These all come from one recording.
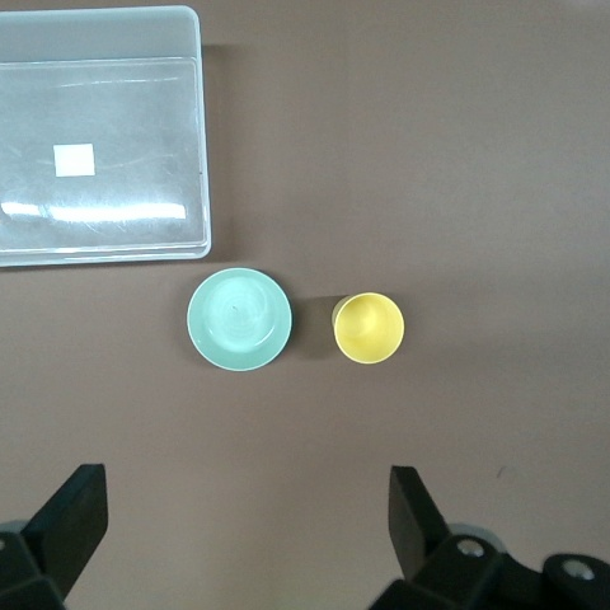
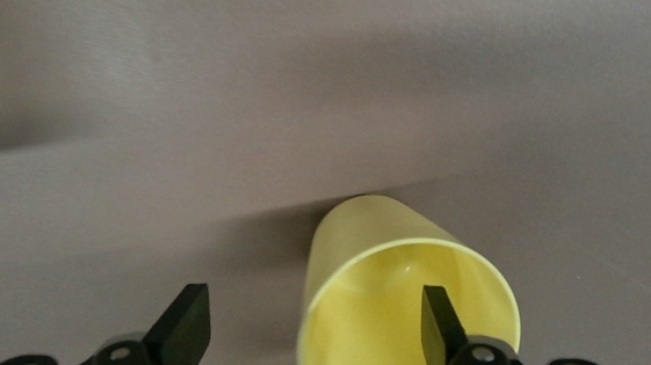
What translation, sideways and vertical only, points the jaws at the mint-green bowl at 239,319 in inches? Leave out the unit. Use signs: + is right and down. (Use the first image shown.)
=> [-1.5, -0.5]
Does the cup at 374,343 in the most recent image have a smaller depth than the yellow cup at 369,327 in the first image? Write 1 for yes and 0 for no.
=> 1
